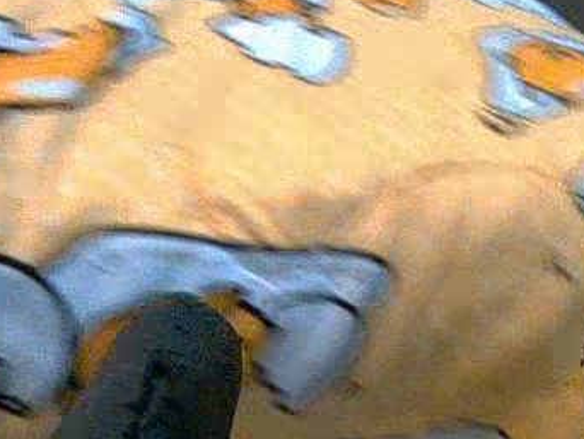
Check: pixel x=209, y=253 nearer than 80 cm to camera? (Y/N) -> Y.
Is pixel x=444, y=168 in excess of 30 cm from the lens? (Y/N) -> Y.
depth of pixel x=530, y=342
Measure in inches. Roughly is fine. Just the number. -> 23
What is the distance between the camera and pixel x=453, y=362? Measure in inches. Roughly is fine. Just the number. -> 22
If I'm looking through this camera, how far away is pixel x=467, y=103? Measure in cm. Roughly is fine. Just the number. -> 61
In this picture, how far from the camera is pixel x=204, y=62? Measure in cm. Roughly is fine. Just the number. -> 57
